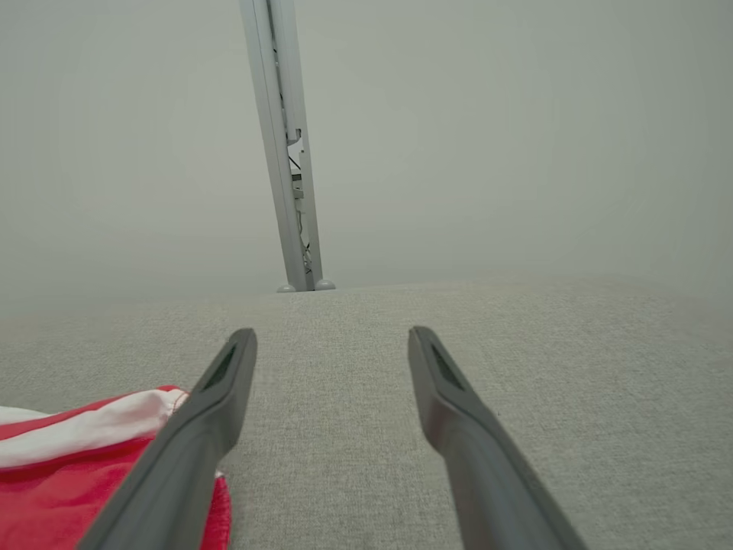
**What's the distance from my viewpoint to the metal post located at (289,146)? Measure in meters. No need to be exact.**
0.62 meters from the camera.

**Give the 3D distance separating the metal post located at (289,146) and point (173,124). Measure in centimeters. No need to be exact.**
My estimate is 18 centimeters.

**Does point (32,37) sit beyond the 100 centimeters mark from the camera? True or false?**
false

